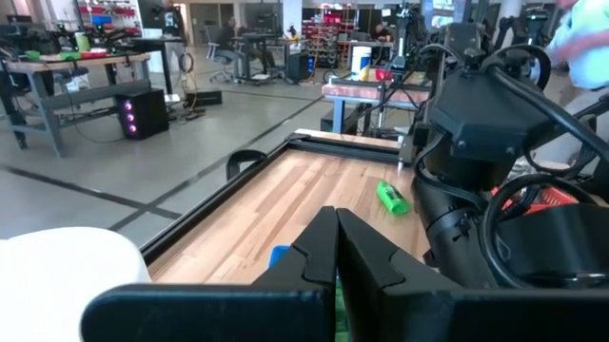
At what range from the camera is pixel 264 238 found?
0.512 meters

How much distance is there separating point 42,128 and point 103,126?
688mm

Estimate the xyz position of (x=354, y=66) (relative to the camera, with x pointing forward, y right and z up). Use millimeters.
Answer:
(2071, 322, 728)

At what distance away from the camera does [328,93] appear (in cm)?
195.7

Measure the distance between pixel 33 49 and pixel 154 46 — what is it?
1190 mm

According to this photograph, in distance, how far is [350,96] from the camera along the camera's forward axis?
1925mm

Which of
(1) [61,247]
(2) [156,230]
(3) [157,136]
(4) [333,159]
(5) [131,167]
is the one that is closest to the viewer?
(1) [61,247]

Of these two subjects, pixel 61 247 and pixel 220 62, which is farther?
pixel 220 62

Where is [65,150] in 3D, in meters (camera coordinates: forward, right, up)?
(3.199, -2.535, 0.246)

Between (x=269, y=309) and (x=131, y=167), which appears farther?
(x=131, y=167)

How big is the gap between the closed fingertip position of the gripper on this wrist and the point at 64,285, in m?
0.120

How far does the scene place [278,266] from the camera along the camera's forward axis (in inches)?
2.55

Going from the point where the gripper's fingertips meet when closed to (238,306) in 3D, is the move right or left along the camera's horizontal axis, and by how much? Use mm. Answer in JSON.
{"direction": "left", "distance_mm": 18}

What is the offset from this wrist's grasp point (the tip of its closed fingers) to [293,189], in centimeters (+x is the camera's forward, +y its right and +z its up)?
(55.8, -3.8, -1.5)

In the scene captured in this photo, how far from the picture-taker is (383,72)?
1993 millimetres

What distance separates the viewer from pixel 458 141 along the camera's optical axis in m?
0.187

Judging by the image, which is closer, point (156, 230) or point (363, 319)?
point (363, 319)

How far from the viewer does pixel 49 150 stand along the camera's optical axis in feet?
10.449

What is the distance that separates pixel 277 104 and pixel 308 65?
1.352m

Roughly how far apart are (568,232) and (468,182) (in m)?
0.066

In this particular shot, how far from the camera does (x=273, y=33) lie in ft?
17.717

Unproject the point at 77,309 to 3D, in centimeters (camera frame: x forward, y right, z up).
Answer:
(12.1, -9.1, -5.4)

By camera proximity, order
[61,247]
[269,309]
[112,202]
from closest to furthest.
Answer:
[269,309]
[61,247]
[112,202]

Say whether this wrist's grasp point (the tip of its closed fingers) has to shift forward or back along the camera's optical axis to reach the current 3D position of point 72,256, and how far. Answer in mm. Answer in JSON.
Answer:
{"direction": "forward", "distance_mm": 40}

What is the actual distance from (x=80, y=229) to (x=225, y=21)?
5864mm

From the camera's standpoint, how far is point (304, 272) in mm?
62

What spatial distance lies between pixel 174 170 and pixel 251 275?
270.7 cm
